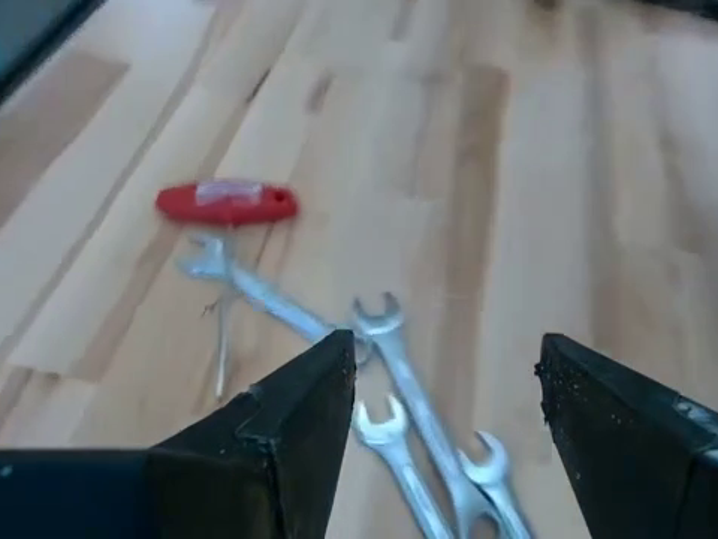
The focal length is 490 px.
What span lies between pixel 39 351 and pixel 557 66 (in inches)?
16.77

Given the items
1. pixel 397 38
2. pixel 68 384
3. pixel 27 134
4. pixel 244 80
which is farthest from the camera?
pixel 397 38

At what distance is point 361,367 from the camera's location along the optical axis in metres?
0.252

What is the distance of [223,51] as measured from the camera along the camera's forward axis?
371 mm

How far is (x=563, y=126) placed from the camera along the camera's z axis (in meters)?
0.369

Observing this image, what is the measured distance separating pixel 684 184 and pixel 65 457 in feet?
1.385

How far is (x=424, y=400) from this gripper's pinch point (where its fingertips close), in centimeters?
14.0

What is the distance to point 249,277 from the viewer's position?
0.888 ft

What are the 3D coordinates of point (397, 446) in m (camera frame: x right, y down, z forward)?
(0.018, 0.084, 0.227)

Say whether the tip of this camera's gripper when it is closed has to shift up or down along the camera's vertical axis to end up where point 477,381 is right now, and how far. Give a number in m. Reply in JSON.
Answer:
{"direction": "down", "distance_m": 0.040}

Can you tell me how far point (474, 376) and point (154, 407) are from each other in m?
0.158

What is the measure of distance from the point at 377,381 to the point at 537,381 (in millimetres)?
88

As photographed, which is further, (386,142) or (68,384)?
(386,142)

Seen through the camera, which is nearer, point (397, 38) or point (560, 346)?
point (560, 346)

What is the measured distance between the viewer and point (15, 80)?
1.094 ft

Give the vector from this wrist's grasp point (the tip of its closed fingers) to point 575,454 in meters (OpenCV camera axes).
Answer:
(0.019, 0.014, -0.024)

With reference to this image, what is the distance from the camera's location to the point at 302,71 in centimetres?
37.0

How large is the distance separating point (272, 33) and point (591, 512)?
1.314 ft

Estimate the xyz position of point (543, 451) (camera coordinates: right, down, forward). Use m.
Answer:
(0.094, 0.092, 0.237)

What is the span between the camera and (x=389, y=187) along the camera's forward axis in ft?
1.044

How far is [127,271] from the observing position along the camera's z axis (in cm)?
26.9

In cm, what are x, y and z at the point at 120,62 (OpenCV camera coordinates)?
(-16.7, -14.6, 35.4)

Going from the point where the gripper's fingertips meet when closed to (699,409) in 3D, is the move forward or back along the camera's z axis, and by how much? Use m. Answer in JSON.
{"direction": "back", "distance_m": 0.043}

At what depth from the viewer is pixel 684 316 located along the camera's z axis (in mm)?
288

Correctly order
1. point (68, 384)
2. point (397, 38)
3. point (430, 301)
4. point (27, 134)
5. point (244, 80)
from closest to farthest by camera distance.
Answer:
point (68, 384) < point (430, 301) < point (27, 134) < point (244, 80) < point (397, 38)

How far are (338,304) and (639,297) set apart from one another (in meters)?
0.190

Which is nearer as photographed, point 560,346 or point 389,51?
point 560,346
